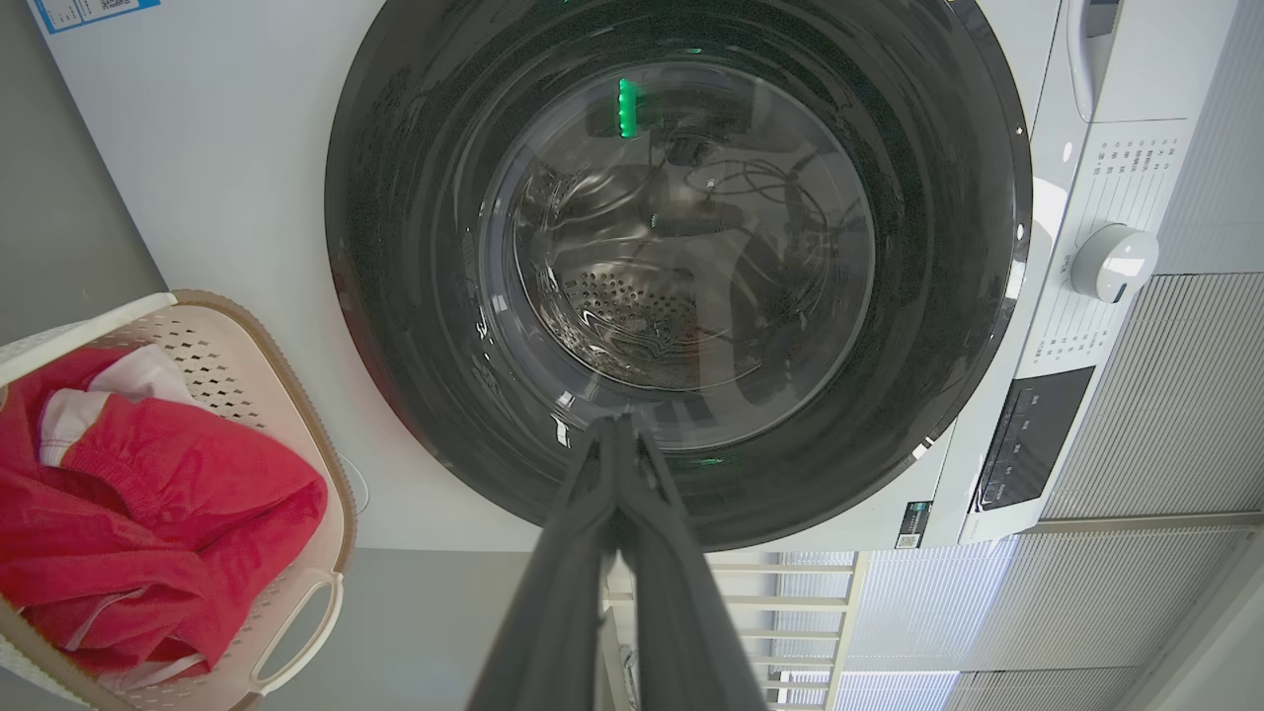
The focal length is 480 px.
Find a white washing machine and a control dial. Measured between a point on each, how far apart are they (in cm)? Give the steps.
White washing machine: pixel (761, 223), depth ≈ 34.5 cm
Control dial: pixel (1117, 260), depth ≈ 30.8 cm
Gap across the image ≈ 23.3 cm
Depth gap = 34.5 - 30.8 = 3.7 cm
Distance = √(gap across the image² + depth gap²) = √(23.3² + 3.7²) = 23.6 cm
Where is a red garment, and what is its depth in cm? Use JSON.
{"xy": [133, 579], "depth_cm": 26.2}
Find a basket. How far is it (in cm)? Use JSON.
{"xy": [239, 376], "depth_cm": 38.1}
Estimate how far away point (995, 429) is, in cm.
38.2
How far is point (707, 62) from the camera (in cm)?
28.9
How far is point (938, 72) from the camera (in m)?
0.26
